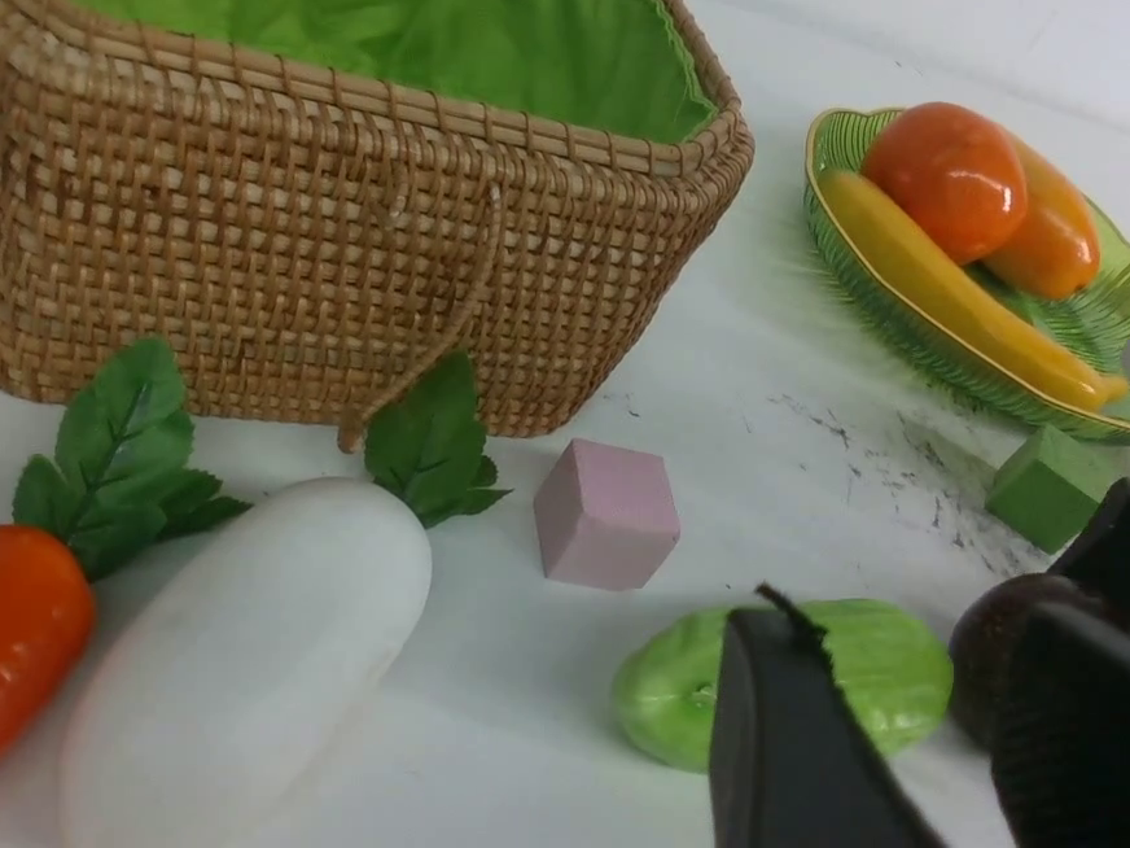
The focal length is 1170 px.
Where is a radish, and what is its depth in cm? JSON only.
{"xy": [258, 648], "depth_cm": 27.7}
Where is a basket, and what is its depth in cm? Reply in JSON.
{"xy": [213, 195], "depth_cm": 31.5}
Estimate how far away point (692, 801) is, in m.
0.349
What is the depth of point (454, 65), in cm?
45.6
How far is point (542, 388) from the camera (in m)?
0.408
